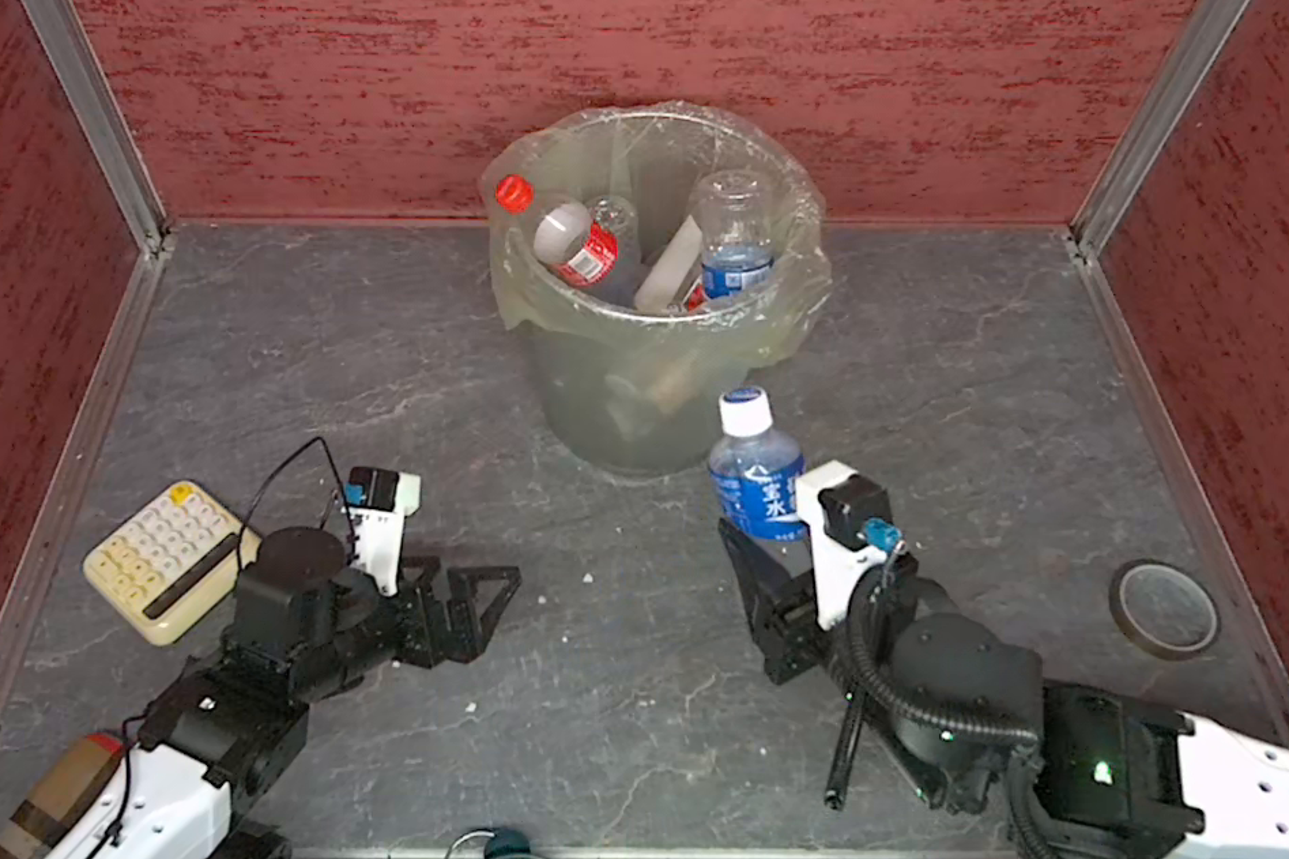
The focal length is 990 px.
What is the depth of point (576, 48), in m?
1.062
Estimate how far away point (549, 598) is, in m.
0.934
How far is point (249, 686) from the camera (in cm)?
64.5
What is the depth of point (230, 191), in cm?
124.8
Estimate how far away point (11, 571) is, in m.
0.997
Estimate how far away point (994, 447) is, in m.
1.042
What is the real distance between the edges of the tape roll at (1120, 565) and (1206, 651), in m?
0.098
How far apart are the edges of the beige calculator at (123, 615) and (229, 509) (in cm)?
12.8
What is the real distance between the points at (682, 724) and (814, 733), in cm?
11.5
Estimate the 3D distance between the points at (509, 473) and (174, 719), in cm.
46.4
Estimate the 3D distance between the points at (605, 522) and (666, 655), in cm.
14.5
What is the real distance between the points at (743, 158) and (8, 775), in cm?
83.7
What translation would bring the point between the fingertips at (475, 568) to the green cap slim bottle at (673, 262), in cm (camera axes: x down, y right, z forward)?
-26.3, 17.7, 12.8
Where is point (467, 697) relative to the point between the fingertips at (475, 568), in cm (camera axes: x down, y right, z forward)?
12.7, -1.3, 5.1
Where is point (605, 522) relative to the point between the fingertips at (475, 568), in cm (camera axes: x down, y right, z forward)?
-0.5, 11.2, 16.3
